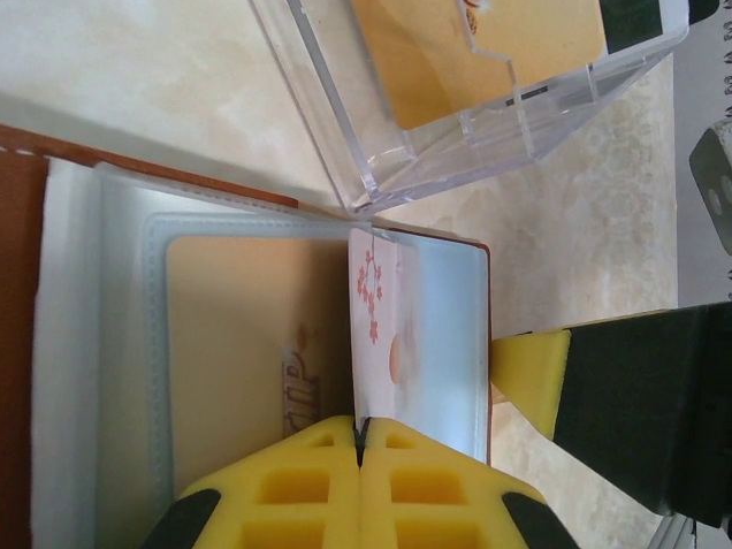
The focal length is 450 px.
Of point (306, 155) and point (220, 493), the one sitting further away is point (306, 155).
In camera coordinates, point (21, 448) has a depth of 6.4 cm.
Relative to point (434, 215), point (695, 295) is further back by 35.0 cm.
